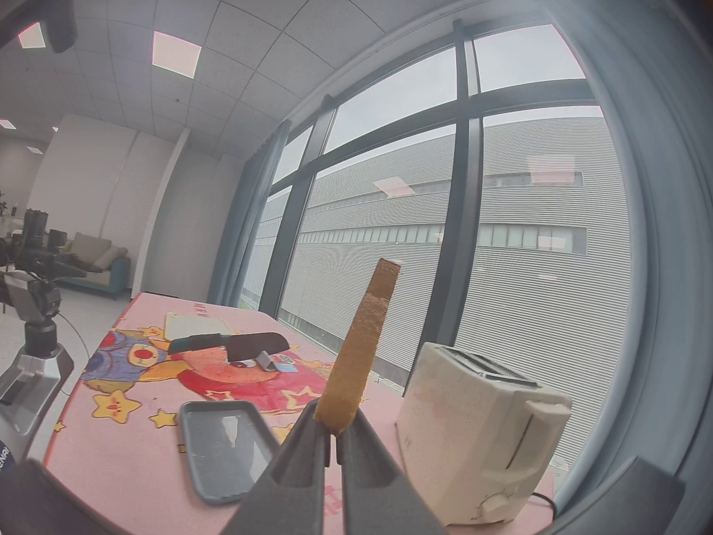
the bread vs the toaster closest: bread
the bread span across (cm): 1.2
